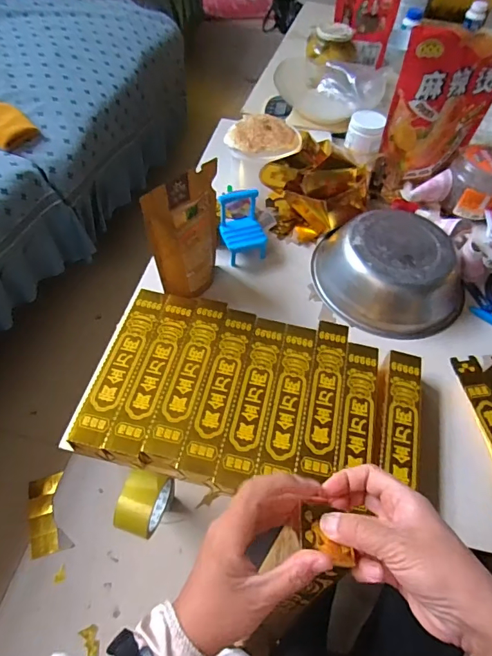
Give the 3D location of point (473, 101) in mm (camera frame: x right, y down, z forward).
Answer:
(389, -388, 730)

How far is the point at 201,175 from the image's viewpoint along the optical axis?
1.847 ft

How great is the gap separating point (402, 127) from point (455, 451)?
54.7 centimetres

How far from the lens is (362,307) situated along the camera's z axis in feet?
2.146

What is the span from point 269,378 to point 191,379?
0.322 ft

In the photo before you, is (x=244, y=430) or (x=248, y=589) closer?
(x=248, y=589)

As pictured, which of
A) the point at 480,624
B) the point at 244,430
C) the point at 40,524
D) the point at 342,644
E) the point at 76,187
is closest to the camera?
the point at 480,624

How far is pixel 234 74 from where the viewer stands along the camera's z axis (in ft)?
7.226

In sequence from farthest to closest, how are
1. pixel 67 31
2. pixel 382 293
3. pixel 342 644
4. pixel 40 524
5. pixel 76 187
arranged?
pixel 67 31
pixel 76 187
pixel 40 524
pixel 342 644
pixel 382 293

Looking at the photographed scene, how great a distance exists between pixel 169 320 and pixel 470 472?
431 mm

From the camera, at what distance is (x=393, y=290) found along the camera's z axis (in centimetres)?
62.9

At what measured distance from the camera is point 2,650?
82.5 centimetres

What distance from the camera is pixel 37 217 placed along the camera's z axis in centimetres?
104.4

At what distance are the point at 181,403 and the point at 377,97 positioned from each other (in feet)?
2.537

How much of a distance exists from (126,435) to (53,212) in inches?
31.26

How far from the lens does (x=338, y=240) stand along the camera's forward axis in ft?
2.272

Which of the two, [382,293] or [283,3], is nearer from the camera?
[382,293]

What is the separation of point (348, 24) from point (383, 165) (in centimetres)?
44.9

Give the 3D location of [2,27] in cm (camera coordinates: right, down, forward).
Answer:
(-71.2, -87.7, 124.4)

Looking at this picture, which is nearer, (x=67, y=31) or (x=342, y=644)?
(x=342, y=644)

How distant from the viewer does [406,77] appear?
68.7 cm

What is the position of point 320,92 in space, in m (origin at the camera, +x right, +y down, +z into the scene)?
(0.169, -0.535, 0.968)

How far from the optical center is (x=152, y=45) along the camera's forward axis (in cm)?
140.3
